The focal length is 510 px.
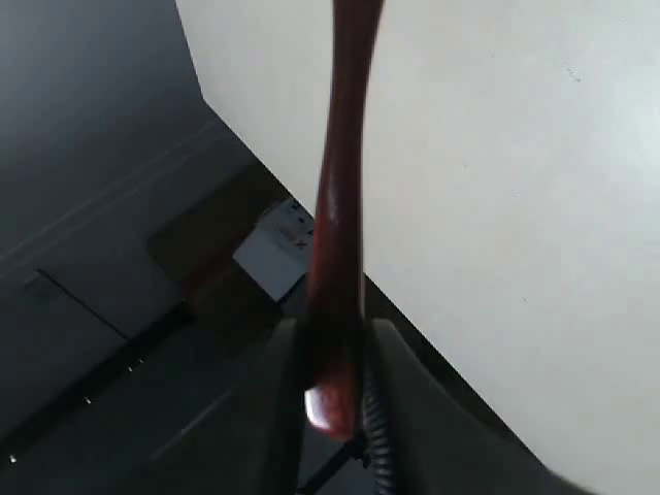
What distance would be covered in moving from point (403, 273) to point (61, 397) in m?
1.936

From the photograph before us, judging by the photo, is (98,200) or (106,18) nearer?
(106,18)

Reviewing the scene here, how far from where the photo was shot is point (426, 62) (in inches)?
11.18

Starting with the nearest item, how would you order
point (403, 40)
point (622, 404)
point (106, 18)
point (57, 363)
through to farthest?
point (403, 40), point (622, 404), point (106, 18), point (57, 363)

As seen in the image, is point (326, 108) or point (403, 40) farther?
point (326, 108)

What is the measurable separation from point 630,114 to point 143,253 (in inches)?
60.90

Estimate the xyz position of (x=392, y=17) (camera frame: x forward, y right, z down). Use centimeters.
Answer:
(28.4, 3.5, -11.5)

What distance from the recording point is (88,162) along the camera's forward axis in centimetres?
114.1

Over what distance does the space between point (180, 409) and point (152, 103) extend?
1327mm

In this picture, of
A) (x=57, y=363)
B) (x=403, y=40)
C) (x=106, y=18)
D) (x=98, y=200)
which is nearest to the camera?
(x=403, y=40)

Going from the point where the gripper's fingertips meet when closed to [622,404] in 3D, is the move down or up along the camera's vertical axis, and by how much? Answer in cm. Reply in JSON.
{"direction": "down", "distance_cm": 8.6}

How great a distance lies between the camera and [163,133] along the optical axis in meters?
1.225

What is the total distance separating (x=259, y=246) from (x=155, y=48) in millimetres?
561

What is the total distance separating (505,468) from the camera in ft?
0.208

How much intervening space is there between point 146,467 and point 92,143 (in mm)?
1165

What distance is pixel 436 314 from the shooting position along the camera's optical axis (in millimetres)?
491

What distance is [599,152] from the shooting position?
0.229m

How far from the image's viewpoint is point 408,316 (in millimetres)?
556

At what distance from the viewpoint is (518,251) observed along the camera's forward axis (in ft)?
1.061

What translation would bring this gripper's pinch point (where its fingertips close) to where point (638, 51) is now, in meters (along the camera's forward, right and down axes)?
(0.068, 0.112, -0.095)

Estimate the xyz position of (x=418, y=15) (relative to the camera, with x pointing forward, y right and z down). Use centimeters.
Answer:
(26.7, 4.7, -10.9)

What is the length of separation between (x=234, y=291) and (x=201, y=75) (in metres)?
0.960

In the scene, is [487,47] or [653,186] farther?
[487,47]

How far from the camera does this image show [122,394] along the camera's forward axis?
197.9 centimetres

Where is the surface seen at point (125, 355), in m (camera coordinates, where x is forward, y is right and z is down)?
(1.998, -0.793, 0.511)

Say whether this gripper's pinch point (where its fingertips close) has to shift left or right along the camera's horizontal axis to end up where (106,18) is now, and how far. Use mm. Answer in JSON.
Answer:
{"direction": "left", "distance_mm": 385}

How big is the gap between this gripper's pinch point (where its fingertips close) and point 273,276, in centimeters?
120.0
